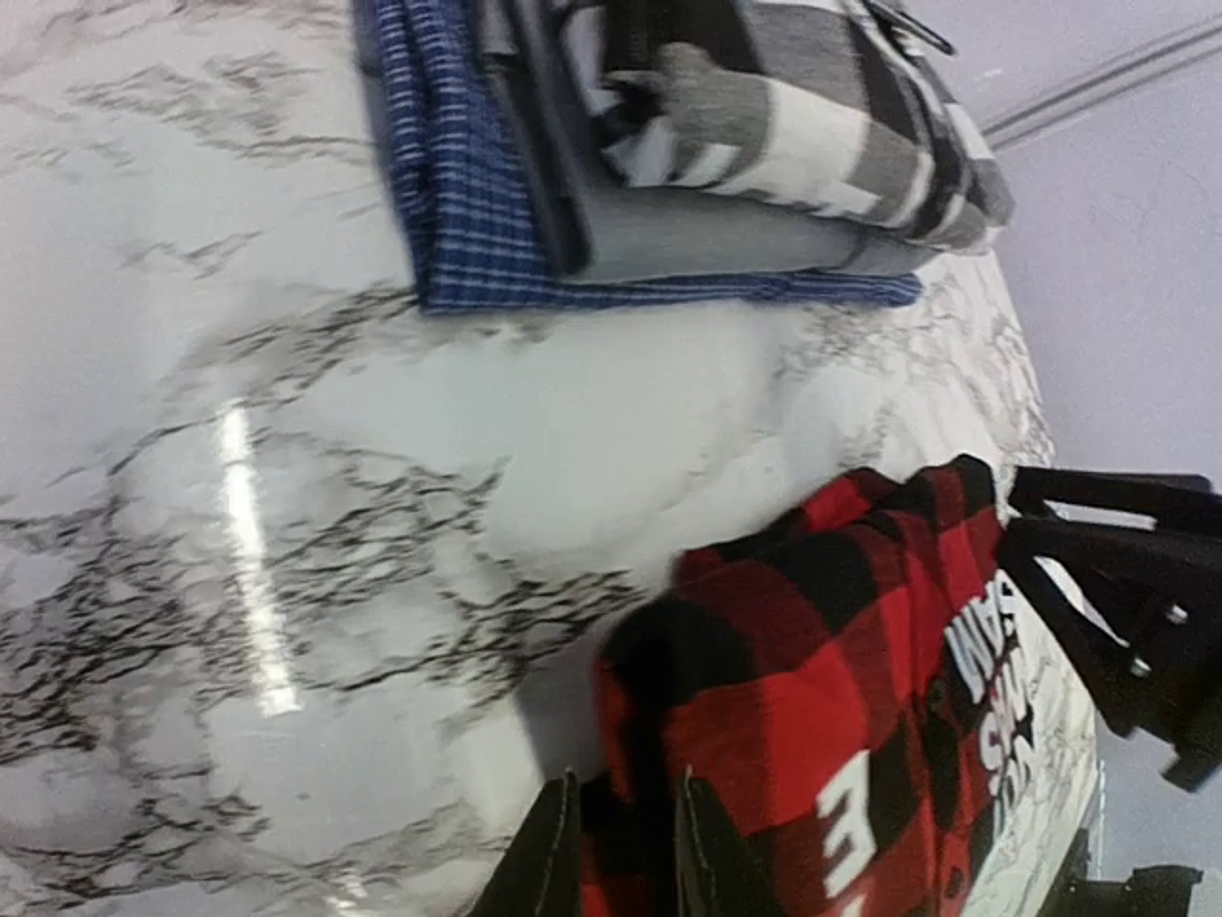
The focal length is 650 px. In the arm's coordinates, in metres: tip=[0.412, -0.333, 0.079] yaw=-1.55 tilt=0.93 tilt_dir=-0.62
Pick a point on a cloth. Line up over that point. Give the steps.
Cloth: pixel (455, 170)
Going straight down, the gripper lands at: (455, 749)
Error right in the picture ≈ -0.021 m
Error up in the picture ≈ 0.141 m
Picture right, in the arm's axes = (cos(yaw), sin(yaw)) = (cos(-1.55), sin(-1.55)) = (0.021, -1.000)
Picture up, in the arm's axes = (-sin(yaw), cos(yaw)) = (1.000, 0.021)
Move = error right × picture right + error up × picture up = -0.021 × (0.021, -1.000) + 0.141 × (1.000, 0.021) = (0.141, 0.024) m
Goal = tip + move = (0.412, -0.333) + (0.141, 0.024) = (0.553, -0.309) m
Length of the move = √(0.141² + 0.024²) = 0.143 m
Lined up before moving (within 0.02 m)? 0.143 ≥ 0.02, so no
